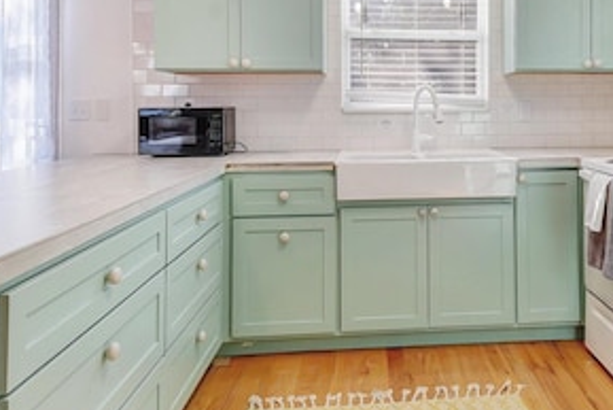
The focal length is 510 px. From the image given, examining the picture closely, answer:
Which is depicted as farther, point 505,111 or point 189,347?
point 505,111

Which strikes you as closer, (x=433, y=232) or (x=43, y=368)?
(x=43, y=368)

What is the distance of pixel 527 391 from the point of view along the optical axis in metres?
2.17

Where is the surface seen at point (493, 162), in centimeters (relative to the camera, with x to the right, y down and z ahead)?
(91, -21, 233)

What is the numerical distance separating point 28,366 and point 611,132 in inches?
116

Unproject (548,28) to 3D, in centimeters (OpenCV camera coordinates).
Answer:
(134, -96, 248)

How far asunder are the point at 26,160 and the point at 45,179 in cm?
110

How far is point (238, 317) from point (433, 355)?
95cm

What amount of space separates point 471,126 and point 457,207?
71cm

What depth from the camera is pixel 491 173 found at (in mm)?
2346

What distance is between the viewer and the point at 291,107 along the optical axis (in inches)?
119

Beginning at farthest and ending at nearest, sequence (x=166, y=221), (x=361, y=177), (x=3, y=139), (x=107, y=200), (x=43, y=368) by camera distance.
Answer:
(x=3, y=139) → (x=361, y=177) → (x=166, y=221) → (x=107, y=200) → (x=43, y=368)

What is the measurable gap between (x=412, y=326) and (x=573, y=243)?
2.94ft

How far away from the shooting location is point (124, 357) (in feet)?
5.52

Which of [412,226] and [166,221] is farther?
[412,226]

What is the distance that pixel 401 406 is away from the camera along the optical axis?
2179 mm

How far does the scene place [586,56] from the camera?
2488 mm

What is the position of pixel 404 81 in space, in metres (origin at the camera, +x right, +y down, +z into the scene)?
(0.61, -0.75, 2.95)

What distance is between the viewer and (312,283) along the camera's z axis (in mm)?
2582

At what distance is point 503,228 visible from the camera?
2.43 m

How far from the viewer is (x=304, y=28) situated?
8.63 feet

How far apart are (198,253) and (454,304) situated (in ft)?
4.00

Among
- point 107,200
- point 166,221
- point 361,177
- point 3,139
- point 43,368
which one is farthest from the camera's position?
point 3,139
